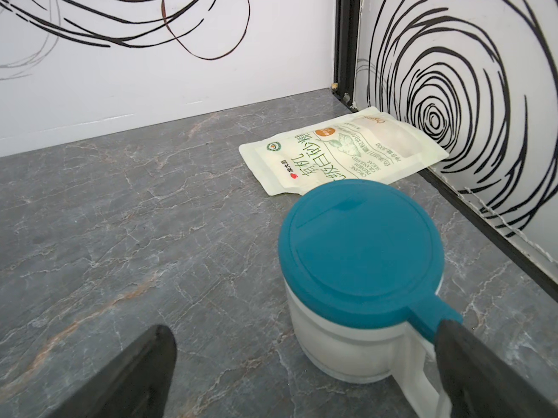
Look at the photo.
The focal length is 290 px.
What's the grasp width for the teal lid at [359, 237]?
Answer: approx. 81 millimetres
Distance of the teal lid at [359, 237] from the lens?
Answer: approx. 147 millimetres
